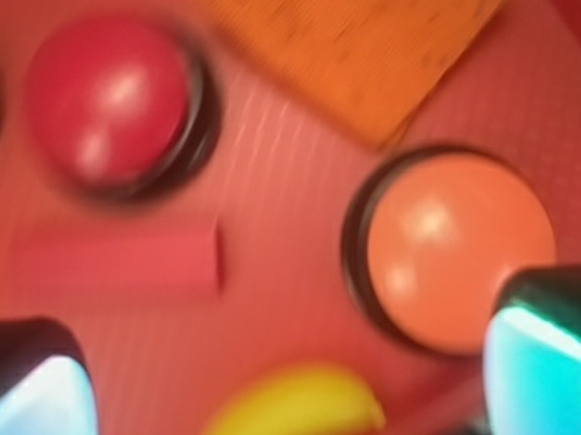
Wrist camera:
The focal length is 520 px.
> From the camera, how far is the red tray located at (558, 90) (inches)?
9.4 inches
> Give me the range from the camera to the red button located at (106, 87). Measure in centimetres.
20.9 centimetres
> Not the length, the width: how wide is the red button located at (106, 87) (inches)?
2.8 inches
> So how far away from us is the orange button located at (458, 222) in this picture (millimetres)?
199 millimetres
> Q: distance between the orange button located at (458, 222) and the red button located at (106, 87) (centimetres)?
14.9 centimetres
